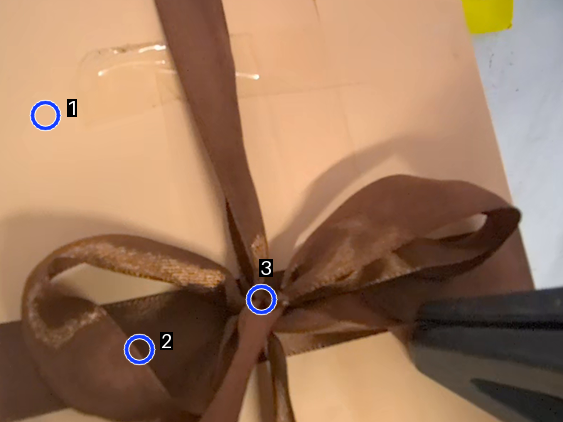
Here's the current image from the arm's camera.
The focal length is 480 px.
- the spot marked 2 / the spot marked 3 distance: 3.1 centimeters
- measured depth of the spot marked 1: 11.3 centimeters
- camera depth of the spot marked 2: 10.6 centimeters
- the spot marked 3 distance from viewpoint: 11.8 centimeters
